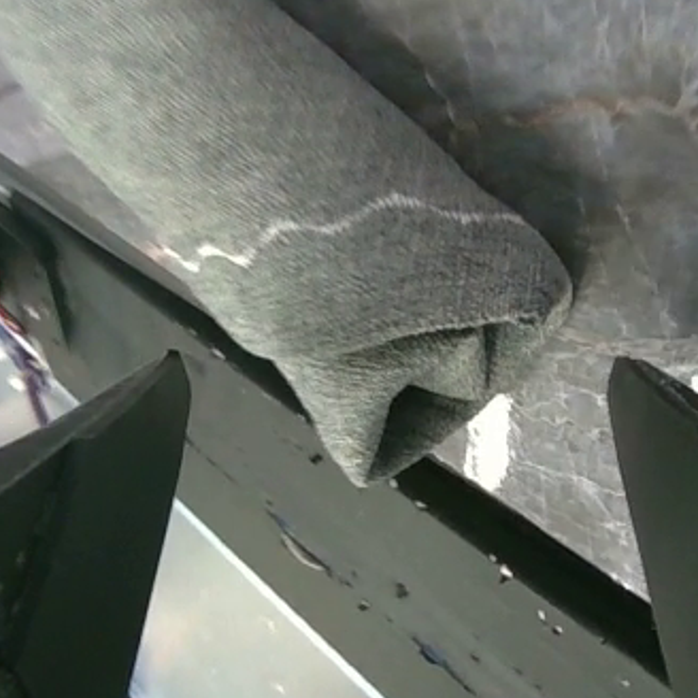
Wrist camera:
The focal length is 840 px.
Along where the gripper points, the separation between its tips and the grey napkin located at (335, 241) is 1.5 centimetres.
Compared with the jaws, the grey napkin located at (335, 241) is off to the left.
